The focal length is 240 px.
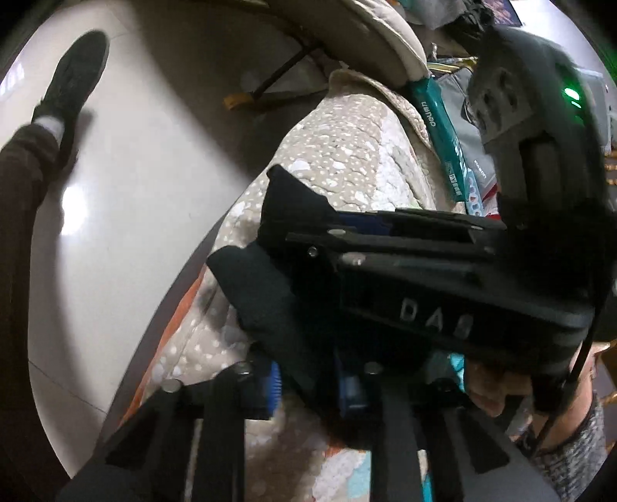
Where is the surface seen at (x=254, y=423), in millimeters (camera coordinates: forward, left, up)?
(96, 27, -81)

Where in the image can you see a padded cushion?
(366, 30)

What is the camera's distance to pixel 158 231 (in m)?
0.36

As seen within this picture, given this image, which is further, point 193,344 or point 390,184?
point 390,184

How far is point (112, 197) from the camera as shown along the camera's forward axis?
287 mm

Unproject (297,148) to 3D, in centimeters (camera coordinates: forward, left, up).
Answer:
(20.7, 1.0, 10.5)

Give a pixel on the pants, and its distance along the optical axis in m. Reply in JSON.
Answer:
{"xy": [266, 293], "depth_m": 0.104}

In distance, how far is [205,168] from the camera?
445mm

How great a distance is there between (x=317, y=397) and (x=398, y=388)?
0.04m

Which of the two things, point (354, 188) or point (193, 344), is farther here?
point (354, 188)

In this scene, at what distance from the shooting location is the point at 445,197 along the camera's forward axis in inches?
21.02

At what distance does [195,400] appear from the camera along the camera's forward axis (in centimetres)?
6.7

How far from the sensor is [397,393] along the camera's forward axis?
0.07 metres

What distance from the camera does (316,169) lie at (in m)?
0.19

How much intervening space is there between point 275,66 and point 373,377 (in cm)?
99.3

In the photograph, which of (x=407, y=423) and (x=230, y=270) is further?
(x=230, y=270)

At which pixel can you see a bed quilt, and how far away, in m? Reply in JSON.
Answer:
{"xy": [347, 146], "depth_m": 0.221}

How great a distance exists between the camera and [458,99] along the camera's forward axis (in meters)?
0.52

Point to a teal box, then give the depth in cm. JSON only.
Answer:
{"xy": [440, 128], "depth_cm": 39.9}

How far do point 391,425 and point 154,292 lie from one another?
408 millimetres

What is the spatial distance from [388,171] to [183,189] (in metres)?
0.37
